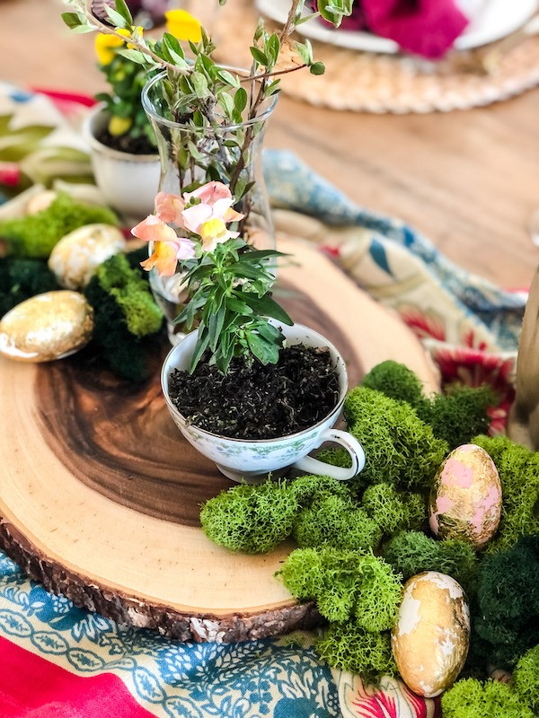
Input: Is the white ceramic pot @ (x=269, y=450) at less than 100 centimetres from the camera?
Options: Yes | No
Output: Yes
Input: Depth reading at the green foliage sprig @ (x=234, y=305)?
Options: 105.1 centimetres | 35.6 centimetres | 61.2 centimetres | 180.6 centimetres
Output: 61.2 centimetres
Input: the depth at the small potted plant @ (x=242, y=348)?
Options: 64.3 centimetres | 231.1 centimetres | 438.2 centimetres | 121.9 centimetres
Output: 64.3 centimetres
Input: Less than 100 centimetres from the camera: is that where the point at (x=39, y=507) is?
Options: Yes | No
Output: Yes
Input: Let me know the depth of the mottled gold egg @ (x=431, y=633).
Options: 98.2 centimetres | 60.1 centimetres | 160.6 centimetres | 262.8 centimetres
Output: 60.1 centimetres
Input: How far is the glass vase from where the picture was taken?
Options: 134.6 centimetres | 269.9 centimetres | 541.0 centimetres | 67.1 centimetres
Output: 67.1 centimetres
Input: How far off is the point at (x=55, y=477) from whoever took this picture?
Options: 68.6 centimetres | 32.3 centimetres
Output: 68.6 centimetres
